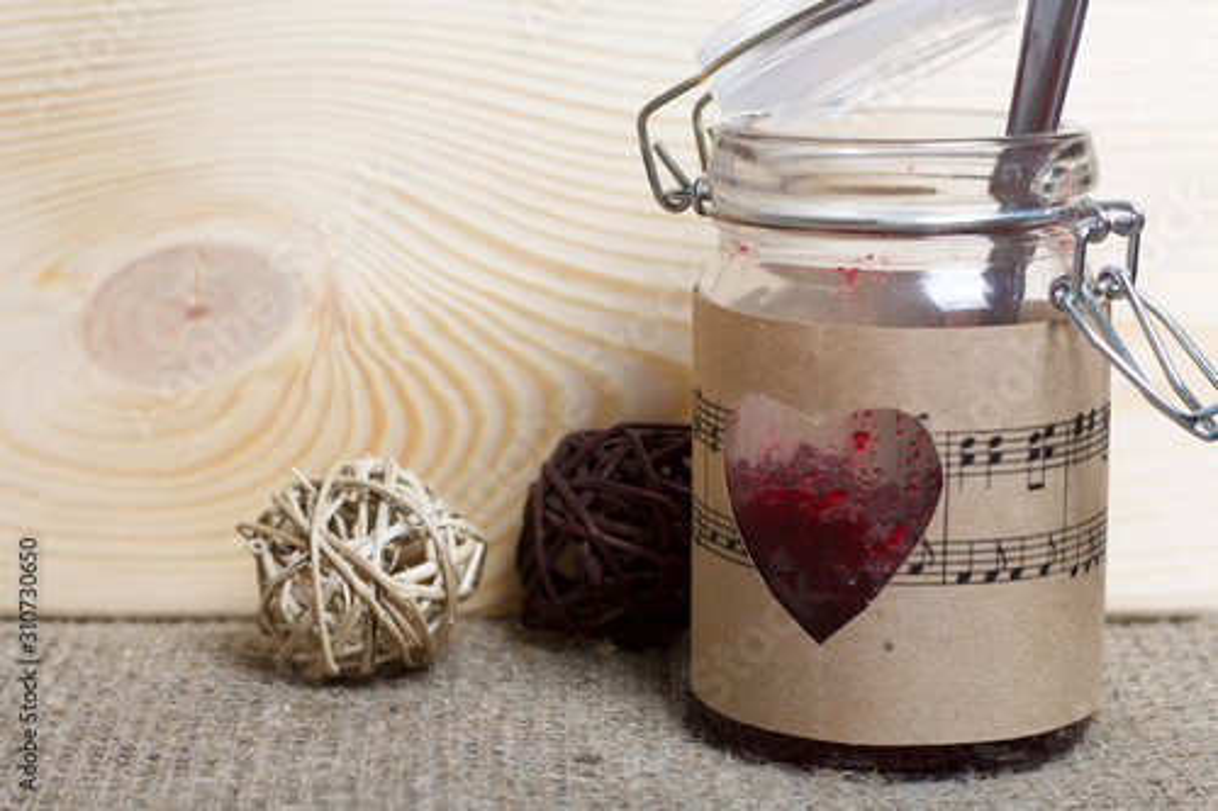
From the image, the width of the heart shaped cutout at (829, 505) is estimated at 42mm.
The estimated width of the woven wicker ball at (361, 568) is 51mm.
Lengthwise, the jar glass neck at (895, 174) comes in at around 77mm.
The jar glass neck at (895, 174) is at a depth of 484mm.
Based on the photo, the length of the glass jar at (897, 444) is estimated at 133mm.
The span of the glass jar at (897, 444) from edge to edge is 83mm.
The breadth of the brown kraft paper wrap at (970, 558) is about 84mm.
